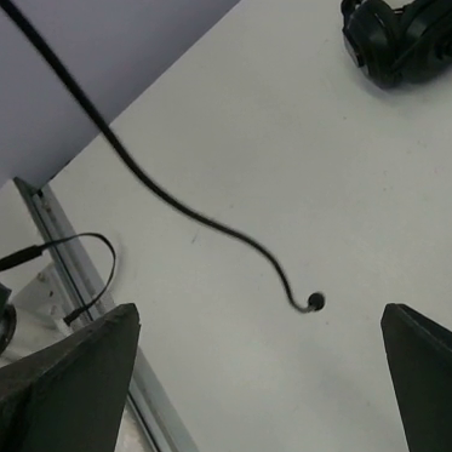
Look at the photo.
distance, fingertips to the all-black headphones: 38 centimeters
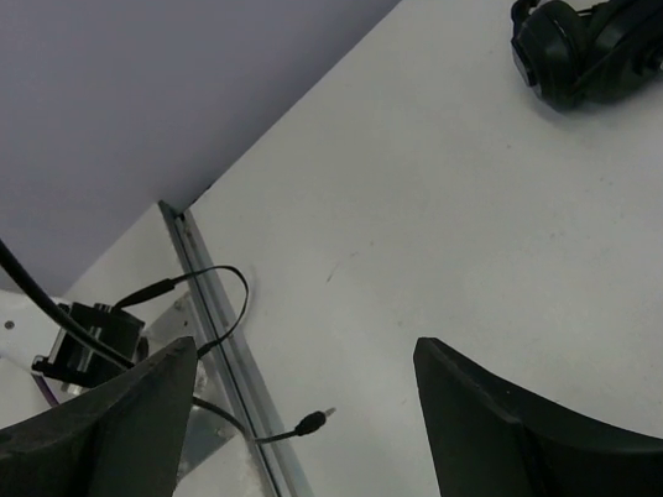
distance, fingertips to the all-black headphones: 36 centimeters
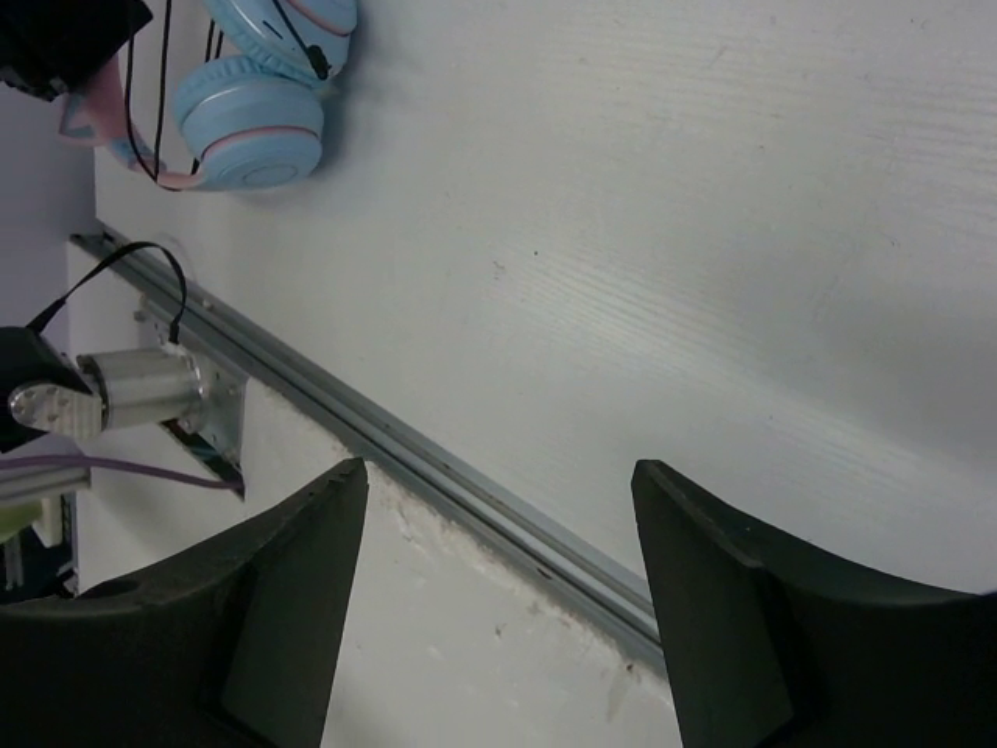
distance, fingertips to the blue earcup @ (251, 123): 29 centimeters
